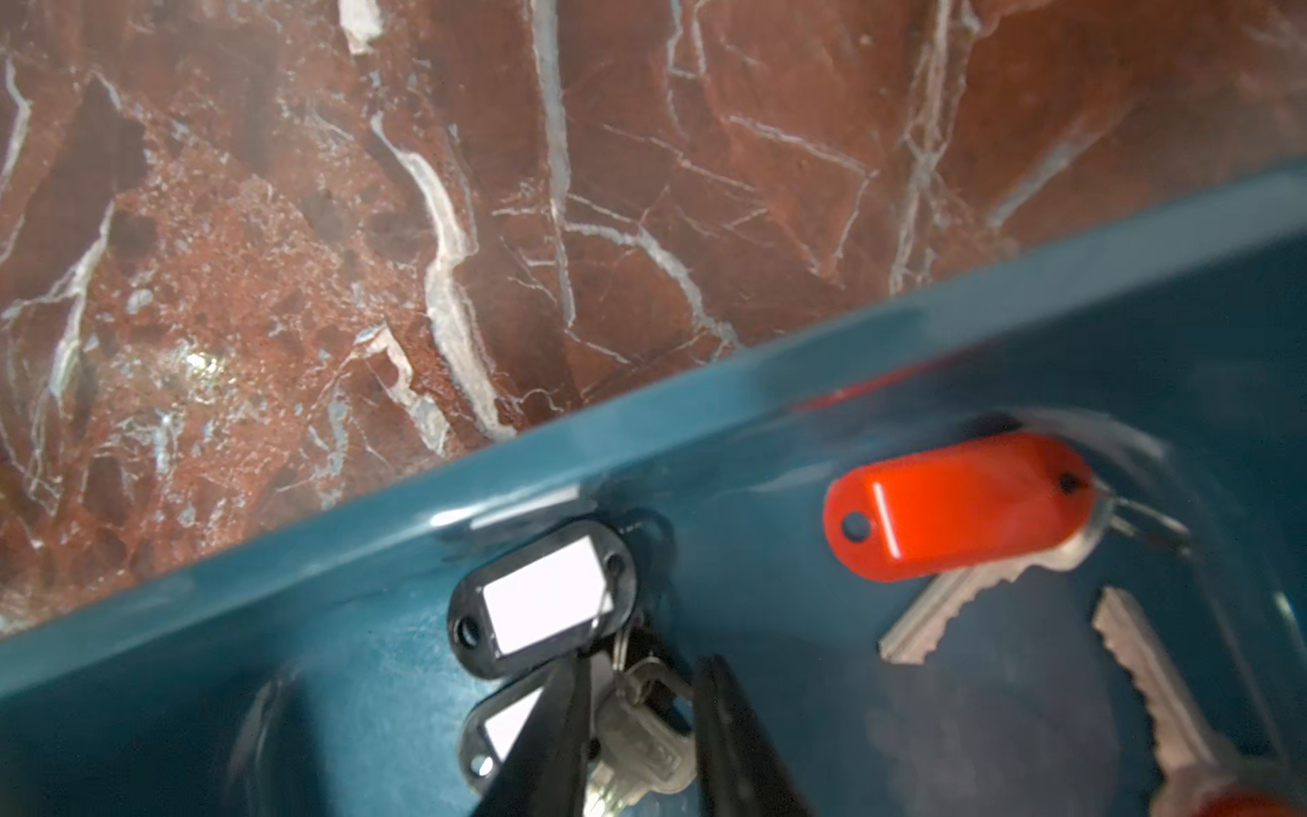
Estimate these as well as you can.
Q: How far is the white label at (546, 597) from me, looking through this camera (mm)? Number only.
A: 91
Q: How long is the white label at (546, 597) in reality (mm)? Number only.
A: 24
